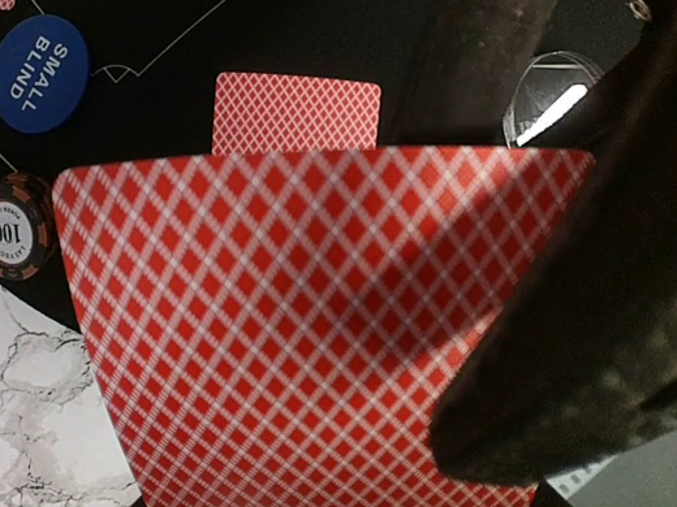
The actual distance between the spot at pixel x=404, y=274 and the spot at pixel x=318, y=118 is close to 5.0 inches.
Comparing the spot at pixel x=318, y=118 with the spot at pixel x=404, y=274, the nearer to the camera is the spot at pixel x=404, y=274.
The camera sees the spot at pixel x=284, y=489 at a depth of 2.2 inches.
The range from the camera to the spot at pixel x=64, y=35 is 5.3 inches.
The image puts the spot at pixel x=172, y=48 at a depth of 5.8 inches.
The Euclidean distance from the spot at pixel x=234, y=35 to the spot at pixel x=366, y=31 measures 2.0 inches.
